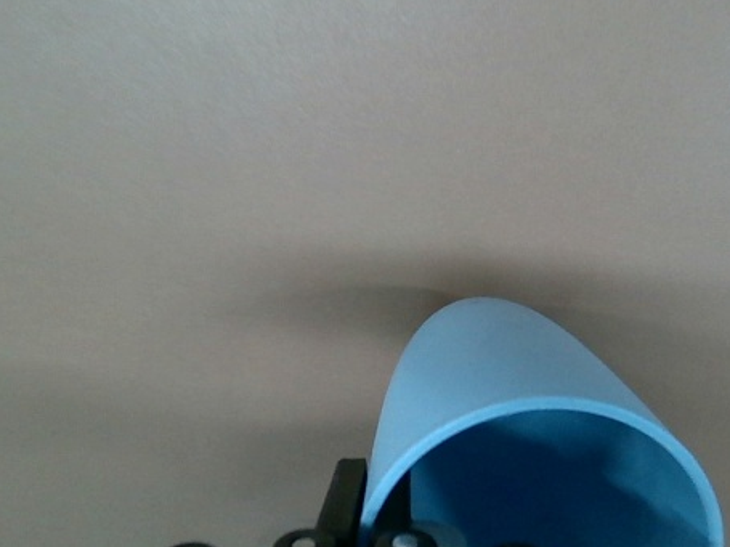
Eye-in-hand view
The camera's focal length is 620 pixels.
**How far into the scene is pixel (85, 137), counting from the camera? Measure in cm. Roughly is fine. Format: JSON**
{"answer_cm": 22}

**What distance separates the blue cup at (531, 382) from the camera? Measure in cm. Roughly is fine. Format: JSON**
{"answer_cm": 13}

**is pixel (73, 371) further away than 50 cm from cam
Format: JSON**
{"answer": false}

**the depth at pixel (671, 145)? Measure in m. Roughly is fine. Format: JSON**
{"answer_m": 0.21}

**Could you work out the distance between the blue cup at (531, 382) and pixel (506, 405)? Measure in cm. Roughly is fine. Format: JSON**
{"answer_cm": 1}

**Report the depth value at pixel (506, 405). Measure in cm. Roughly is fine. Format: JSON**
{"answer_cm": 12}

